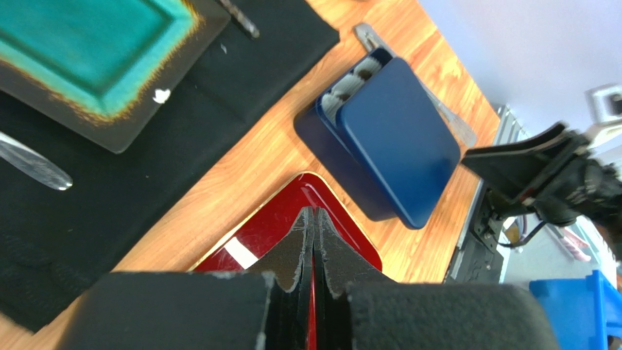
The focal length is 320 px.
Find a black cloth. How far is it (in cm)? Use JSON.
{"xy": [70, 230], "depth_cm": 24.0}
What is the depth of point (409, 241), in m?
0.458
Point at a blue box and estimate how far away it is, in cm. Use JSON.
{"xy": [383, 144], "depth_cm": 37.6}
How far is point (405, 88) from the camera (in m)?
0.434
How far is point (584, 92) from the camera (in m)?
0.680
